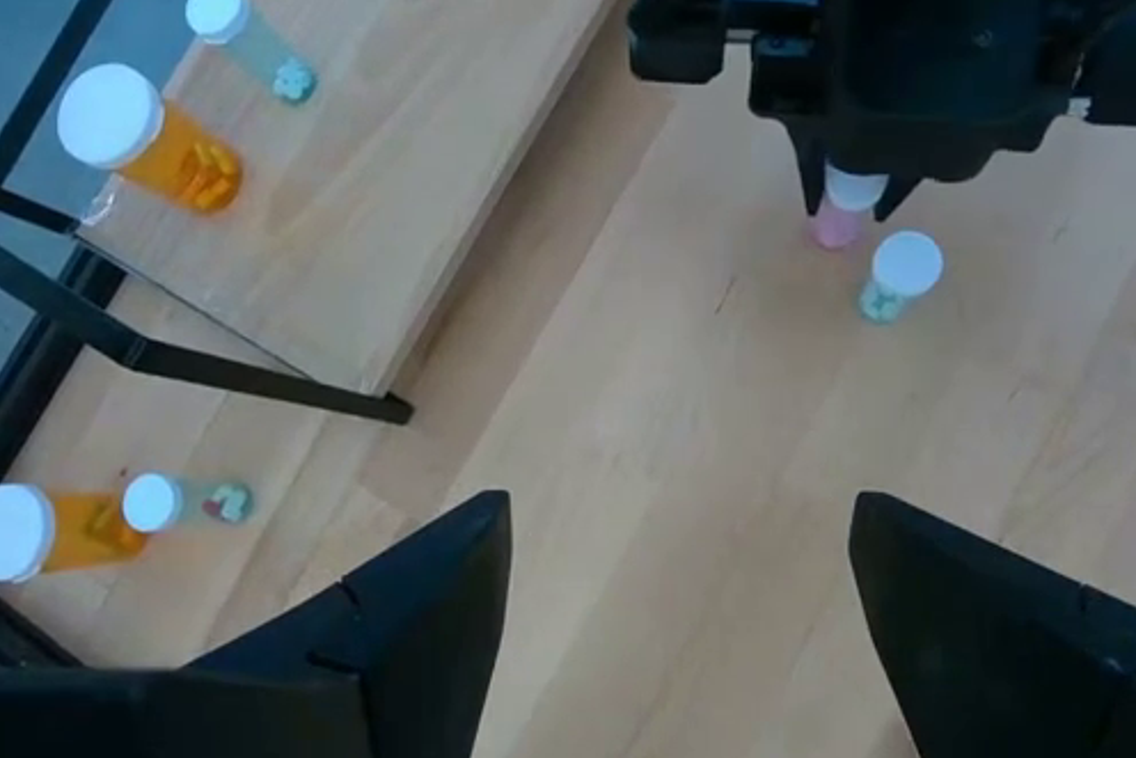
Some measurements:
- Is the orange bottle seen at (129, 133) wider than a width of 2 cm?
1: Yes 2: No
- 1
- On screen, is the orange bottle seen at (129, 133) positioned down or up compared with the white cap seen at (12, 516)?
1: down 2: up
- 2
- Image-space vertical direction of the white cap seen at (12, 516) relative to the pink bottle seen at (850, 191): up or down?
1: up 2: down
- 2
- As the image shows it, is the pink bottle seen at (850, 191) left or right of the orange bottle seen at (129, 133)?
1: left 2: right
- 2
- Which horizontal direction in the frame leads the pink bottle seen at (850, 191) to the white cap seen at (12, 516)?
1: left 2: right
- 1
